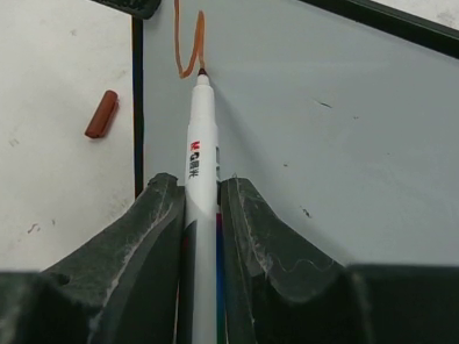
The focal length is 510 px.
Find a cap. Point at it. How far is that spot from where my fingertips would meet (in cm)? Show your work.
Where the fingertips would meet: pixel (202, 186), depth ~ 14.9 cm
Cap: pixel (100, 114), depth ~ 39.8 cm
Ahead = object depth - fingertip depth = 39.8 - 14.9 = 24.9 cm
Right of the fingertips ~ -8.5 cm
Down from the fingertips ~ -2.6 cm
Total distance = sqrt(ahead**2 + right**2 + down**2) = sqrt(24.9**2 + (-8.5)**2 + (-2.6)**2) = 26.4 cm
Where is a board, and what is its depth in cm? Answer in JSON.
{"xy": [444, 149], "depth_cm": 14.2}
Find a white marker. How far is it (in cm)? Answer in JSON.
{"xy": [200, 151], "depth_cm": 15.0}
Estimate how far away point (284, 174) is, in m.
0.182
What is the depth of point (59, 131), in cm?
41.0
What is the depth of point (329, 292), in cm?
3.6
